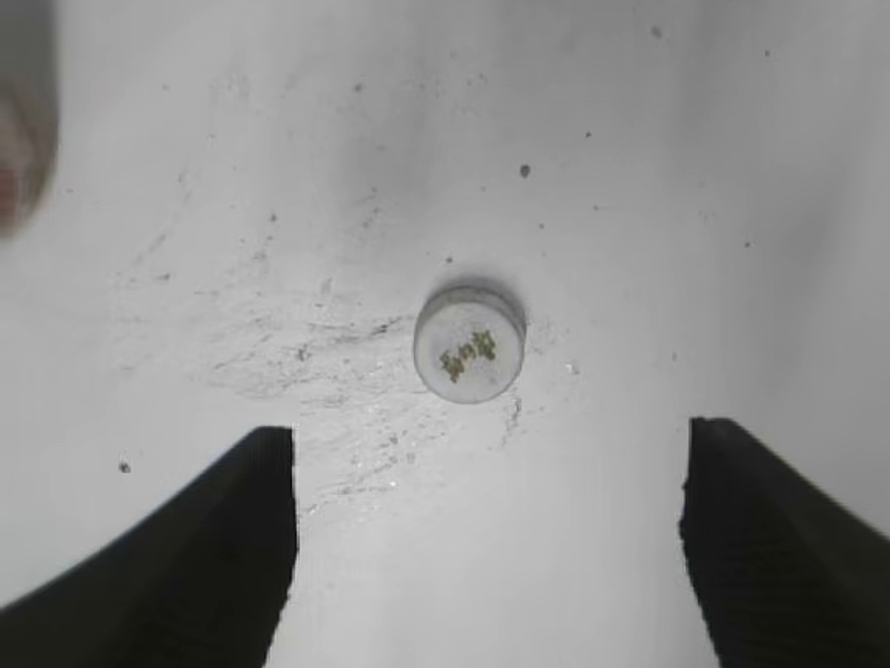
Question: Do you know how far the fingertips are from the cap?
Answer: It's 7.9 cm.

